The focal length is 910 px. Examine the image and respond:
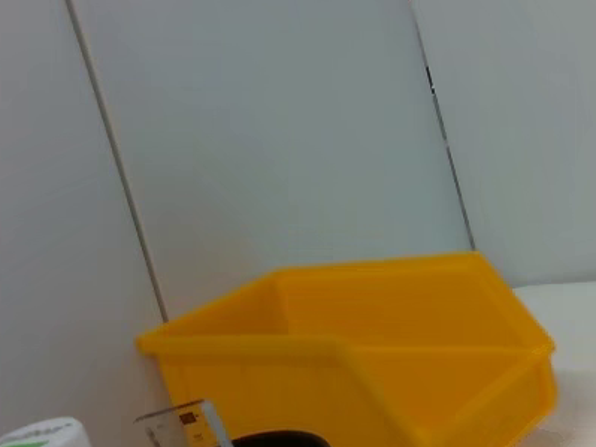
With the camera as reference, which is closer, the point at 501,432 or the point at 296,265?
the point at 501,432

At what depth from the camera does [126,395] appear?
59.3cm

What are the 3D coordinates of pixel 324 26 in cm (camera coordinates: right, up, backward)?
(2.3, 17.2, -78.9)

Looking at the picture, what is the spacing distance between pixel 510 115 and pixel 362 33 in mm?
165

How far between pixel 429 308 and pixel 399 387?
67 millimetres

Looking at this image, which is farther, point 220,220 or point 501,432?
point 220,220

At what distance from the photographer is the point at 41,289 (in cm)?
55.3

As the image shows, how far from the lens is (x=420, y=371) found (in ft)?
2.00

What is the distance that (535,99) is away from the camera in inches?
33.53

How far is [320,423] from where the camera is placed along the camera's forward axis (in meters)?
0.51

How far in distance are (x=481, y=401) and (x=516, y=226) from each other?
431 millimetres

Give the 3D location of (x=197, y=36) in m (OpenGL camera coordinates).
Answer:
(-0.074, 0.139, -0.673)

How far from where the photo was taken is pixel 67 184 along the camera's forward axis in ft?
1.89

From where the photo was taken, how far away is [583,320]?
2.522 ft

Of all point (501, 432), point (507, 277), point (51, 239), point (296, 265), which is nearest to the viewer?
point (501, 432)

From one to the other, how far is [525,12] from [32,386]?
1.799 feet

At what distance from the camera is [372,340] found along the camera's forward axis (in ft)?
2.09
